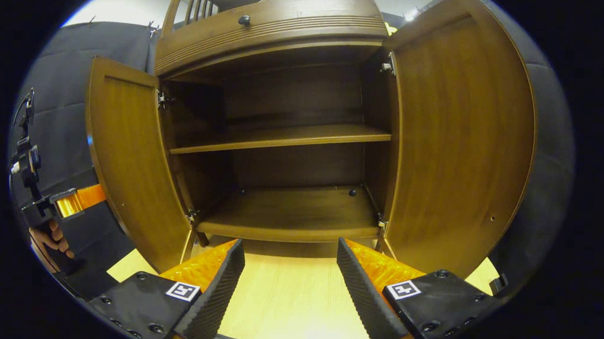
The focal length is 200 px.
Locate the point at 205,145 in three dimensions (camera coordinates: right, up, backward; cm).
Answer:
(-23.7, 6.7, -42.7)

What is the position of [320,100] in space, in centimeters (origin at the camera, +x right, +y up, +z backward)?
(7.1, 29.1, -67.0)

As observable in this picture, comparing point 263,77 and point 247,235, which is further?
point 263,77

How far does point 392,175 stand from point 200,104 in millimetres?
626

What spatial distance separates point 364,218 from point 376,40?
1.695 feet

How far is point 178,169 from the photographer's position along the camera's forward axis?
0.459 metres

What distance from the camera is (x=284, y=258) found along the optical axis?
52.9 cm

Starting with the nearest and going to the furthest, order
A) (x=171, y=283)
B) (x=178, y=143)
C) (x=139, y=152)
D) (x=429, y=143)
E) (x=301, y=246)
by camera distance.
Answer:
(x=171, y=283) → (x=429, y=143) → (x=139, y=152) → (x=178, y=143) → (x=301, y=246)

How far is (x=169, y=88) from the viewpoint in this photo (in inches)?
15.28

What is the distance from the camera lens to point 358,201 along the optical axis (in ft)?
2.095

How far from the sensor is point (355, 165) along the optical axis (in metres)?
0.772

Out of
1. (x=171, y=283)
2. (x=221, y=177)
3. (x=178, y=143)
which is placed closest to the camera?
(x=171, y=283)

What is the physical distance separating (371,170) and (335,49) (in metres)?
0.433

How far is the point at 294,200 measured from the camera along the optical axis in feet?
2.263

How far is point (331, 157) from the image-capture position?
0.770m

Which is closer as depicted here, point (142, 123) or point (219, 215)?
point (142, 123)

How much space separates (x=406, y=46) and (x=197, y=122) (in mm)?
618

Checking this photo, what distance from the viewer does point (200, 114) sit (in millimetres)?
554

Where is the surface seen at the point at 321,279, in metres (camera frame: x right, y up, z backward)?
(0.058, -0.337, -0.436)

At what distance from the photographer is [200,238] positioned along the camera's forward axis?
54.3 cm

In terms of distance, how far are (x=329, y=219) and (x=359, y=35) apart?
53.8 centimetres

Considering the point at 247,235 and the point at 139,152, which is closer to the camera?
the point at 139,152

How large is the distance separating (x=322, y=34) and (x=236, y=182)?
76.6cm
